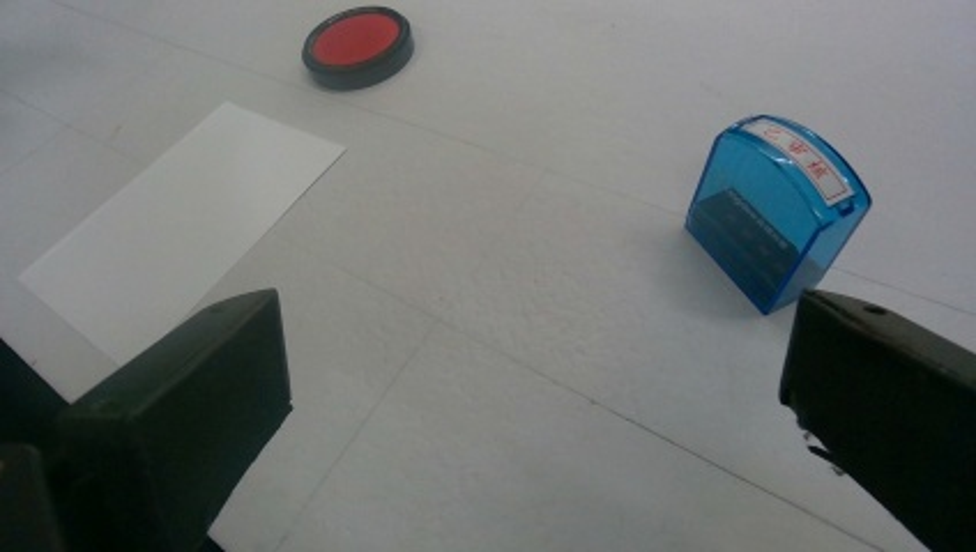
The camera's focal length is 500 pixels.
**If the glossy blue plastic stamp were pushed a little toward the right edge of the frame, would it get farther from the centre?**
Yes.

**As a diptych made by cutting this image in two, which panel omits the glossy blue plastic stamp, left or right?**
Left.

